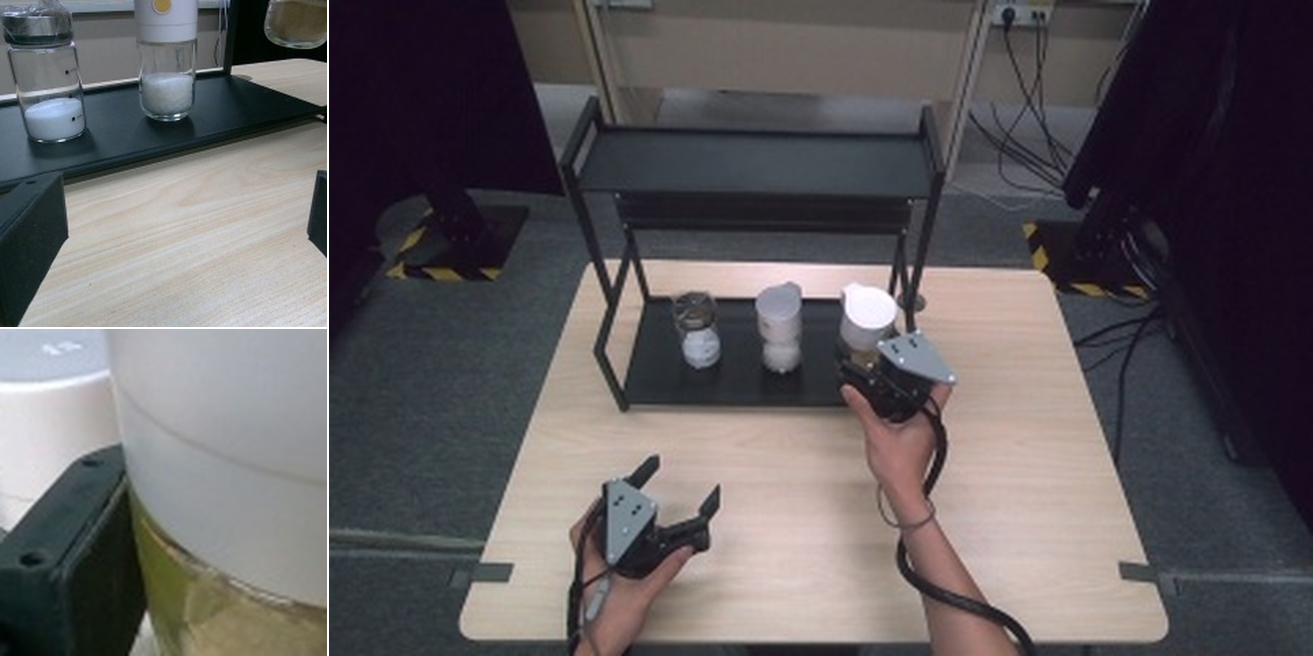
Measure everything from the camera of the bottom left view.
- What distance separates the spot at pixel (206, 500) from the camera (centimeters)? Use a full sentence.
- Measured from the camera, the spot at pixel (206, 500) is 5.3cm away.
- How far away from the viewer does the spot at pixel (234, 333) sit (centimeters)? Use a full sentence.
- The spot at pixel (234, 333) appears at a camera distance of 4.2cm.
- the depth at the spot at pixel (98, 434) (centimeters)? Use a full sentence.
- Looking through the camera, the spot at pixel (98, 434) is about 18.3cm away.
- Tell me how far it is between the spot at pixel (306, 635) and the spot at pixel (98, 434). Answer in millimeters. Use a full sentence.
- As the crow flies, the spot at pixel (306, 635) to the spot at pixel (98, 434) is 133mm.
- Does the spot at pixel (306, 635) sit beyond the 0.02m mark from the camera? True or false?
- true
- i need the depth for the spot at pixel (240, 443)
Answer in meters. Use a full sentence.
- The estimated depth of the spot at pixel (240, 443) from the camera is 0.047m.
